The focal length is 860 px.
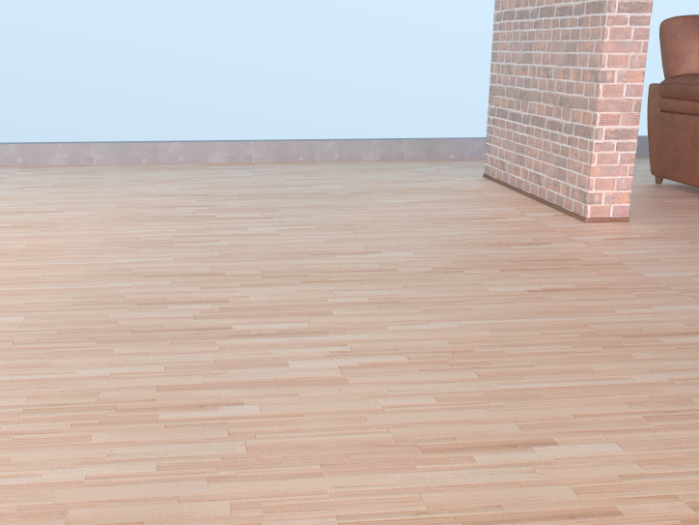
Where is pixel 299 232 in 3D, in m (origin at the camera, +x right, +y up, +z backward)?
(-0.21, 0.13, -3.62)

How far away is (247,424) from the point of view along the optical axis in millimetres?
1758

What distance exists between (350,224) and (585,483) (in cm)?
235

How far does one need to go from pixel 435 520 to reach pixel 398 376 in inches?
25.5

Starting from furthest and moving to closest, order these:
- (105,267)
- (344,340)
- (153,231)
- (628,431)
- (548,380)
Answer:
(153,231) → (105,267) → (344,340) → (548,380) → (628,431)

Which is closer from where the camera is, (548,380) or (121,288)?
(548,380)

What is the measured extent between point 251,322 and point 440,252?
1.10 metres

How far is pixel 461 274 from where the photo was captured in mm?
2991

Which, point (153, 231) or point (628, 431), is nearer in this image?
point (628, 431)

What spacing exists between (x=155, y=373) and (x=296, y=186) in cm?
289

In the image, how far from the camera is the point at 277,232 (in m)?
3.61

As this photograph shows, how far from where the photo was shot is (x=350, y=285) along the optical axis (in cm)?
282

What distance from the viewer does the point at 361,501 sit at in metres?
1.47

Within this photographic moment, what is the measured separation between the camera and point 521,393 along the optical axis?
1.96 m

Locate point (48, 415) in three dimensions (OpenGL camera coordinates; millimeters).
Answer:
(-641, -325, -1778)

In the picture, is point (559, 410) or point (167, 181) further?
point (167, 181)

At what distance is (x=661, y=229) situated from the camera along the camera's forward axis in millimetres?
3783

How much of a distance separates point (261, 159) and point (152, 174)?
87cm

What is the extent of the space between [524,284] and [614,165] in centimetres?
127

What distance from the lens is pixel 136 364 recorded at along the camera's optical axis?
208 centimetres

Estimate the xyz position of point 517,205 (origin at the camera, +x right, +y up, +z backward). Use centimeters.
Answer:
(83, 28, -431)

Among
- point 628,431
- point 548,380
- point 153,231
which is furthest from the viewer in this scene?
point 153,231

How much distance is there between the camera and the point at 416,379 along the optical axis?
2.03 meters
